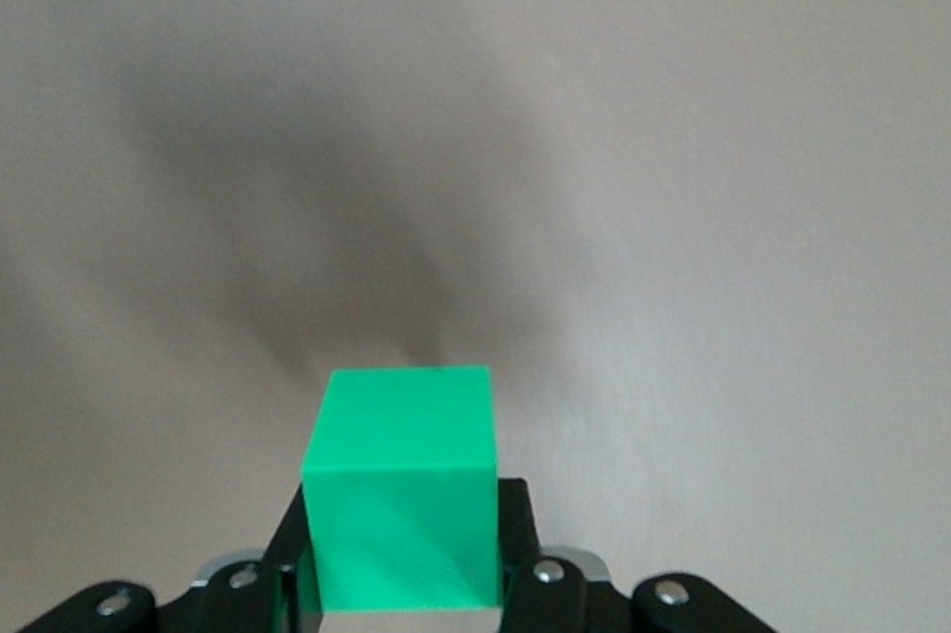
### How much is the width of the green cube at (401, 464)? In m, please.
0.034 m

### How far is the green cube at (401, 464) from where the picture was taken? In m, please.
0.122 m

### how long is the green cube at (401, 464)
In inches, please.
1.9 in

